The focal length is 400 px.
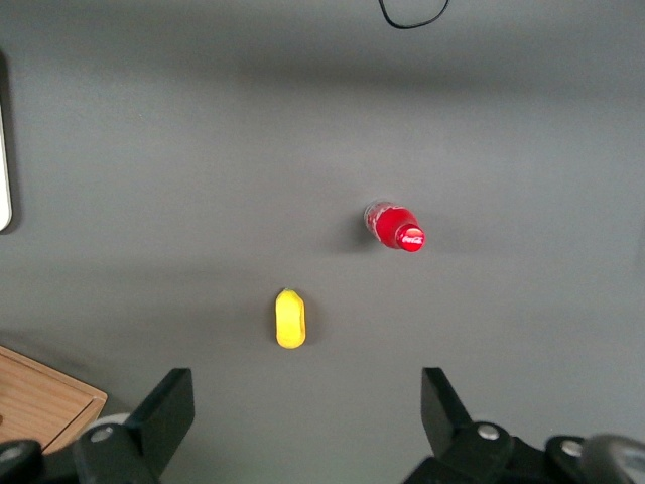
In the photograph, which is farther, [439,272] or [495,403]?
[495,403]

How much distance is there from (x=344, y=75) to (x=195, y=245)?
326 millimetres

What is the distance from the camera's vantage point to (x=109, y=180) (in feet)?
1.87

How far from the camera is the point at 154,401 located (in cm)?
11.7

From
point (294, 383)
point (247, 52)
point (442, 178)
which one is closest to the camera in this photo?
point (247, 52)

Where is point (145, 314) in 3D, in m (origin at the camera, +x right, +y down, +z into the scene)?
(-0.278, 0.114, 0.611)

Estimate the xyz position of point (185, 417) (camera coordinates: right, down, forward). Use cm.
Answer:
(-4.8, 6.1, 13.6)

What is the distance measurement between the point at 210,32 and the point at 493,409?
731 millimetres

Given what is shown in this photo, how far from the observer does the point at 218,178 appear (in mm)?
577

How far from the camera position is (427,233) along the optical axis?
619 mm

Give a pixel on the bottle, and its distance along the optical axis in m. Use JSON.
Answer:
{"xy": [395, 227], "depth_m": 0.461}

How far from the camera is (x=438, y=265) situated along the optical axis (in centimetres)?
61.7

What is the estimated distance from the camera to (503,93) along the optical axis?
0.58 m

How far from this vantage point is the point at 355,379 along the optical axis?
649mm

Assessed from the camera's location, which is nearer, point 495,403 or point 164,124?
point 164,124

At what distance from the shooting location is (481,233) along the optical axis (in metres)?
0.61

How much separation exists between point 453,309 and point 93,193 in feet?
1.85

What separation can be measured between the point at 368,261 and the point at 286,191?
0.532 feet
